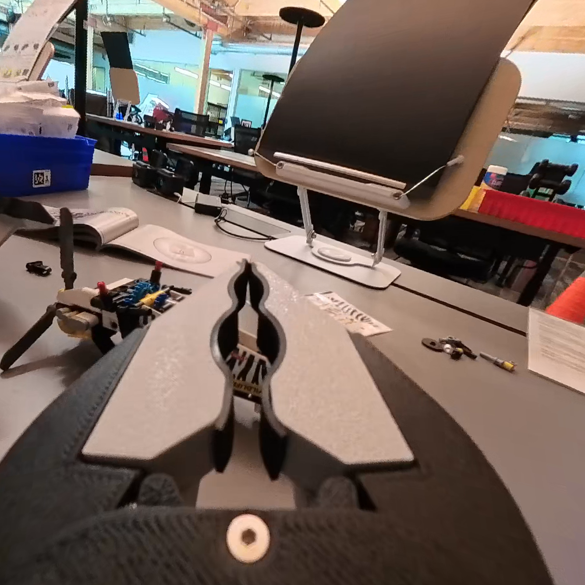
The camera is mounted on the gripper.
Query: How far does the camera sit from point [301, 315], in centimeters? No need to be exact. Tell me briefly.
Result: From the viewpoint of this photo, point [301, 315] is 10 centimeters away.
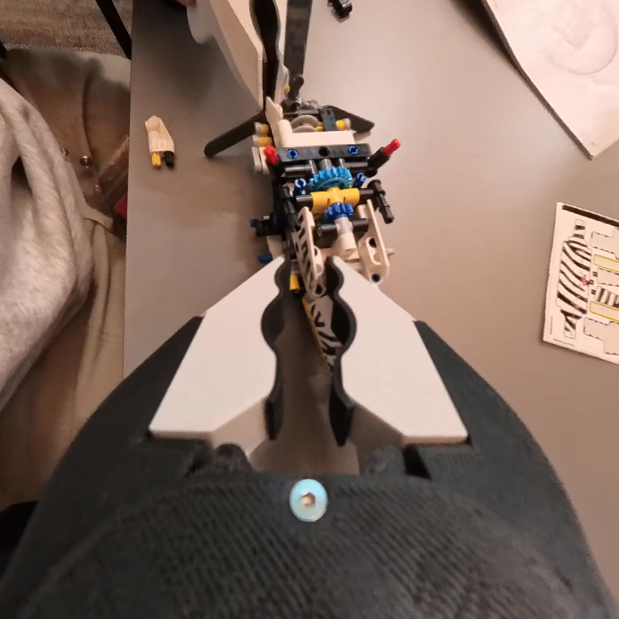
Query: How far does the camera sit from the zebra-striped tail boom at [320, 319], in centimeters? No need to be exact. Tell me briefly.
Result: From the viewpoint of this photo, the zebra-striped tail boom at [320, 319] is 16 centimeters away.
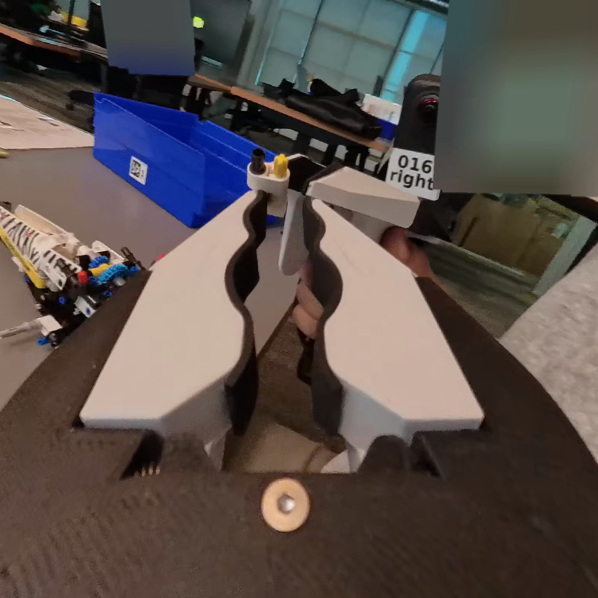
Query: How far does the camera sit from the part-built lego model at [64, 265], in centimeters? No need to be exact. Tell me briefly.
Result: From the viewpoint of this photo, the part-built lego model at [64, 265] is 26 centimeters away.
